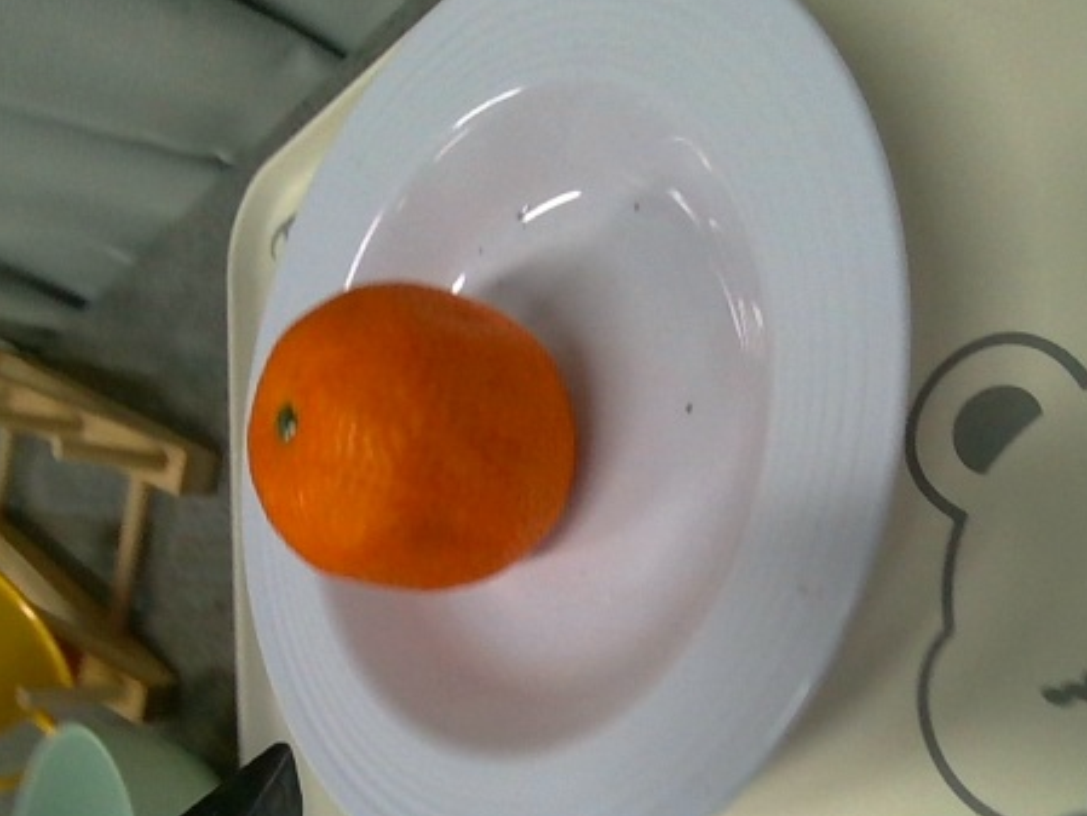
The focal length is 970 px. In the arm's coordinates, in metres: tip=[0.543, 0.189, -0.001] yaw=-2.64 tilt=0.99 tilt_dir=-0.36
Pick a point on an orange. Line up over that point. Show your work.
Orange: pixel (415, 437)
Going straight down, the gripper lands at: (1020, 751)
Error right in the image ≈ -0.092 m
Error up in the image ≈ 0.059 m
Image right, in the arm's axes = (cos(yaw), sin(yaw)) = (cos(-2.64), sin(-2.64)) = (-0.877, -0.481)
Image up, in the arm's axes = (-sin(yaw), cos(yaw)) = (0.481, -0.877)
Move = error right × image right + error up × image up = -0.092 × (-0.877, -0.481) + 0.059 × (0.481, -0.877) = (0.109, -0.007) m
Target = tip + move = (0.543, 0.189) + (0.109, -0.007) = (0.652, 0.182) m
Length of the move = √(0.109² + (-0.007)²) = 0.109 m
Lined up before the move (within 0.02 m)? 0.109 ≥ 0.02, so no
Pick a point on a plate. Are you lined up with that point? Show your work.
Plate: pixel (790, 325)
Going straight down, the gripper lands at: (1020, 751)
Error right in the image ≈ -0.028 m
Error up in the image ≈ 0.077 m
Image right, in the arm's axes = (cos(yaw), sin(yaw)) = (cos(-2.64), sin(-2.64)) = (-0.877, -0.481)
Image up, in the arm's axes = (-sin(yaw), cos(yaw)) = (0.481, -0.877)
Move = error right × image right + error up × image up = -0.028 × (-0.877, -0.481) + 0.077 × (0.481, -0.877) = (0.062, -0.054) m
Target = tip + move = (0.543, 0.189) + (0.062, -0.054) = (0.605, 0.135) m
Length of the move = √(0.062² + (-0.054)²) = 0.082 m
Lined up (within 0.02 m)? 0.082 ≥ 0.02, so no
